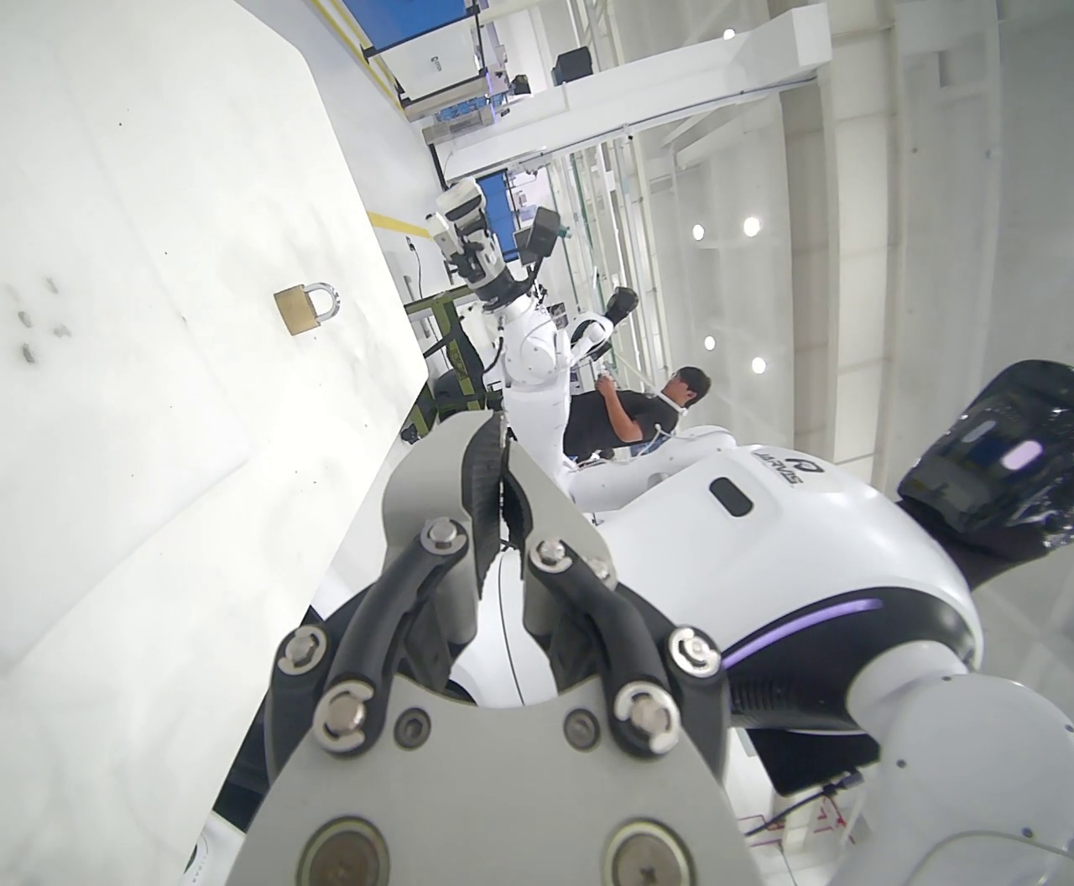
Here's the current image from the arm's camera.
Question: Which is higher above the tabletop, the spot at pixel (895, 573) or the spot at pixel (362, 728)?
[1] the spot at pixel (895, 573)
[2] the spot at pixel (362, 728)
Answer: 1

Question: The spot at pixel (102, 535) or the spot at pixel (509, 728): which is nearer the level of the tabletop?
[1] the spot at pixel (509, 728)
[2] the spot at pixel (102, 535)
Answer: 2

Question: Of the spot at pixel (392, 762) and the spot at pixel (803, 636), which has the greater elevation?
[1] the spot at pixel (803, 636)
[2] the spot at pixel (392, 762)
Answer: 1

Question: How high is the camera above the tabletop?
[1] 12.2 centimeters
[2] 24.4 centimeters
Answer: 2

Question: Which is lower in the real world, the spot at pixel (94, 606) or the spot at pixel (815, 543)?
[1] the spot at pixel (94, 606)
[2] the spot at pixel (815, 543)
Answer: 1

